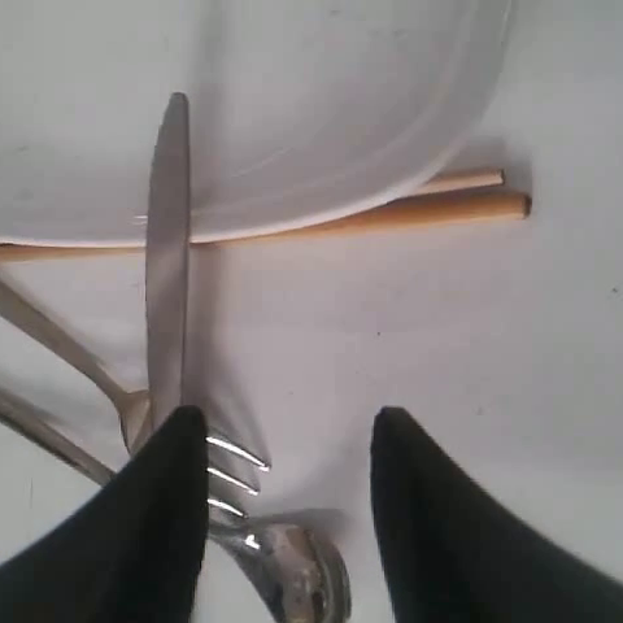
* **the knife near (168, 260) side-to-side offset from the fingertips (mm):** left by 37
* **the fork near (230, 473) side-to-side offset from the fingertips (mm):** left by 17
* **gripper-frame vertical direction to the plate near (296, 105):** up
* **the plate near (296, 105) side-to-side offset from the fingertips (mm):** right by 3
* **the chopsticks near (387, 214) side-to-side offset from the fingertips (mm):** right by 28
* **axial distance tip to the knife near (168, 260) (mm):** 89
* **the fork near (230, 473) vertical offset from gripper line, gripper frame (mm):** down by 51
